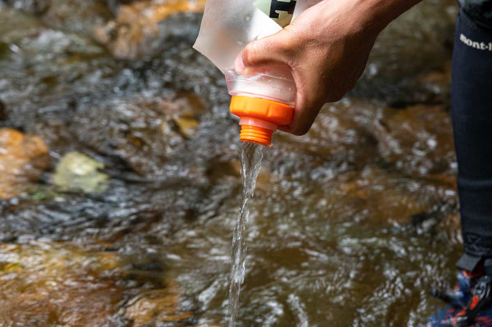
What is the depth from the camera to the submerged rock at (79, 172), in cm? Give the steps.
Edges: (51, 176), (108, 176)
True span across the line of sight ≈ 37.1 cm
Apparent span = 108 − 51 = 57 px
Focal length ≈ 460 px
Distance = focal length × true span ÷ apparent span = 460 × 37.1 ÷ 57 = 299.4 cm
